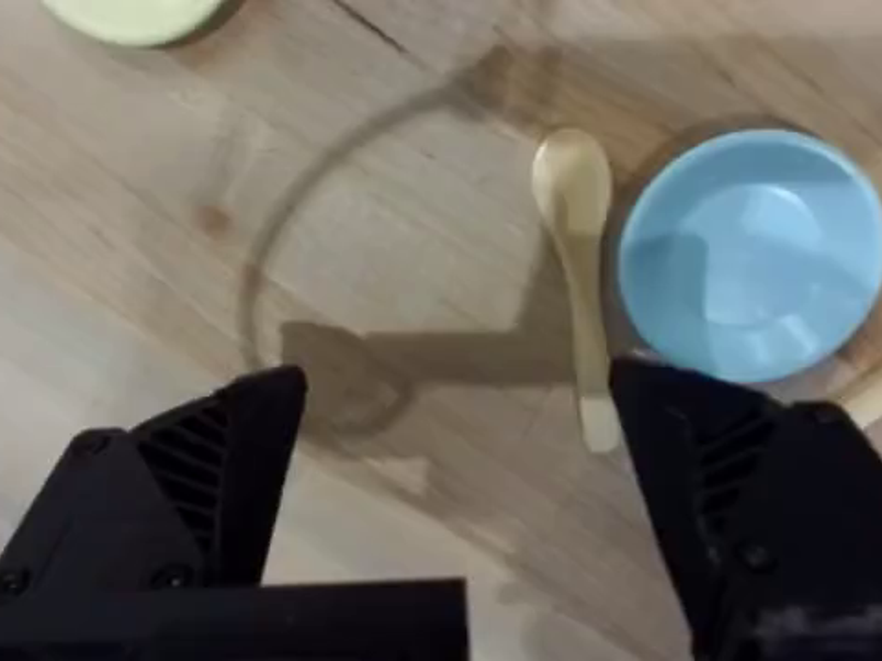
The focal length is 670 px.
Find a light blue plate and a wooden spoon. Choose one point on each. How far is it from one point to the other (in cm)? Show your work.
Light blue plate: pixel (752, 257), depth ≈ 21.1 cm
Wooden spoon: pixel (574, 171), depth ≈ 21.3 cm
Gap across the image ≈ 6.2 cm
Depth gap = 21.3 - 21.1 = 0.2 cm
Straight-line distance = sqrt(gap across the image^2 + depth gap^2) = sqrt(6.2^2 + 0.2^2) = 6.2 cm
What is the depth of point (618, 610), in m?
0.260
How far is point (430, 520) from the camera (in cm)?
25.8
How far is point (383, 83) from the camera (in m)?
0.215
